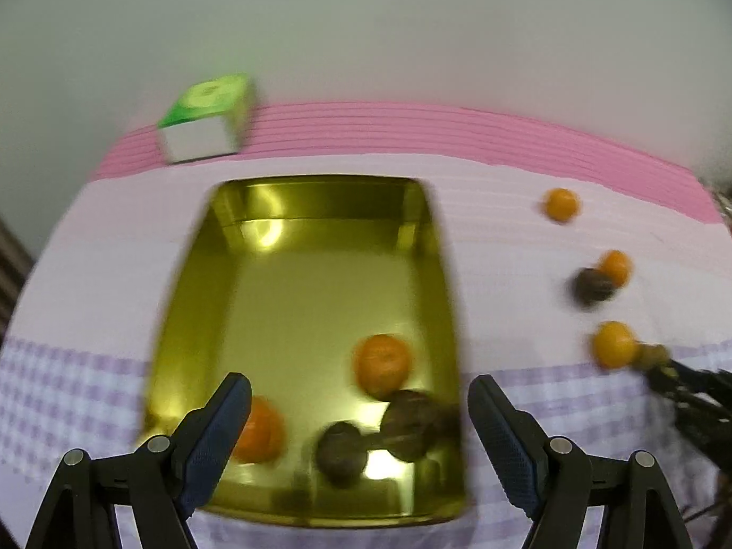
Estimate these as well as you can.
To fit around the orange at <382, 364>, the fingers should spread 3.6 cm.
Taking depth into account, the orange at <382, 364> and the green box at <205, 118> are 32.3 cm apart.
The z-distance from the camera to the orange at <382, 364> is 18.7 cm.
